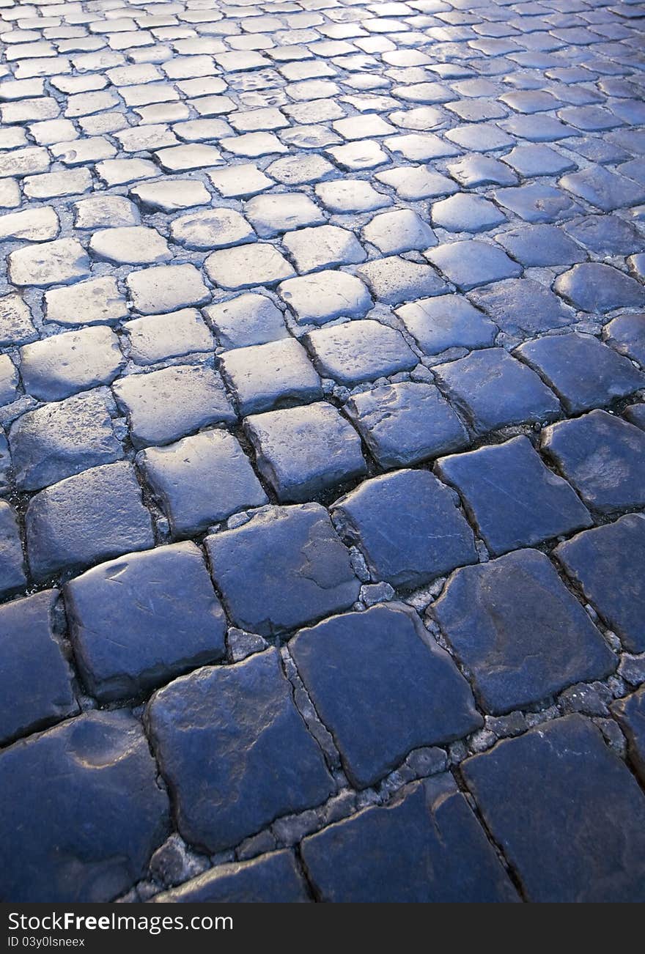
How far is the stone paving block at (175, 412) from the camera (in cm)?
73.6
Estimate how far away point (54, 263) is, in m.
0.907
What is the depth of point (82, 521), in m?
0.632
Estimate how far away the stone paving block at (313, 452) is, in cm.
69.0
